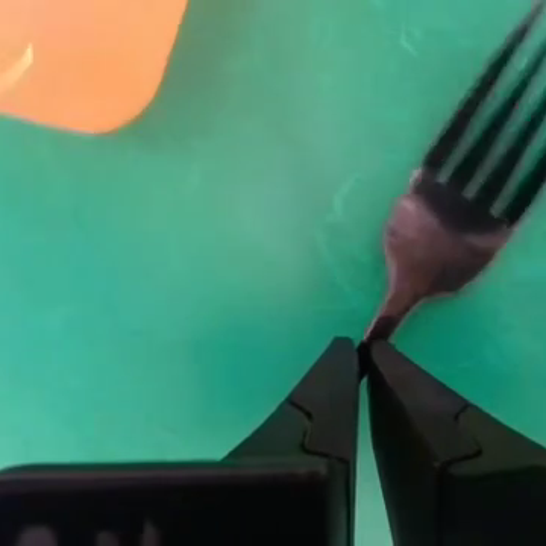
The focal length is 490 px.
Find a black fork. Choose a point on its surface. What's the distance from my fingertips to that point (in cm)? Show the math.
Where the fingertips would meet: pixel (363, 363), depth: about 11.0 cm
Black fork: pixel (461, 207), depth: about 10.8 cm
Forward = object depth - fingertip depth = 10.8 - 11.0 = -0.2 cm
Right of the fingertips: about 2.2 cm
Down from the fingertips: about -3.5 cm
Total distance = sqrt(forward^2 + right^2 + down^2) = sqrt((-0.2)^2 + 2.2^2 + (-3.5)^2) = 4.1 cm
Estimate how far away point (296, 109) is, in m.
0.113
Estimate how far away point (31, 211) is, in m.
0.123
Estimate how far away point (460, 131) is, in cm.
10.8
